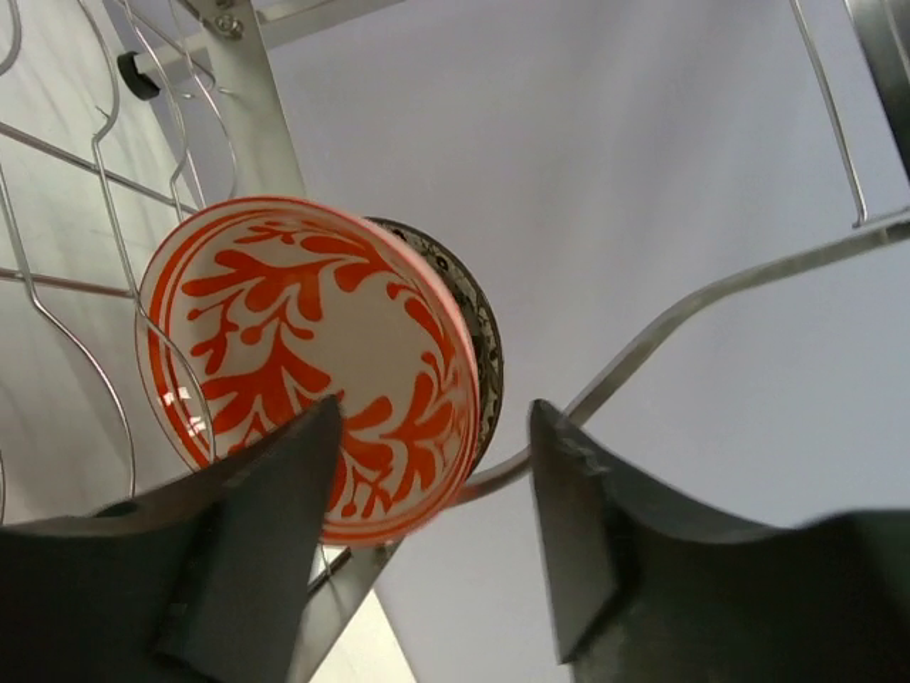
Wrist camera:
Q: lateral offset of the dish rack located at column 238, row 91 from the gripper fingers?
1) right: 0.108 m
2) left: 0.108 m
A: 2
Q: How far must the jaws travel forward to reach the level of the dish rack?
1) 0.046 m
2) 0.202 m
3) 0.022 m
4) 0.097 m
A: 2
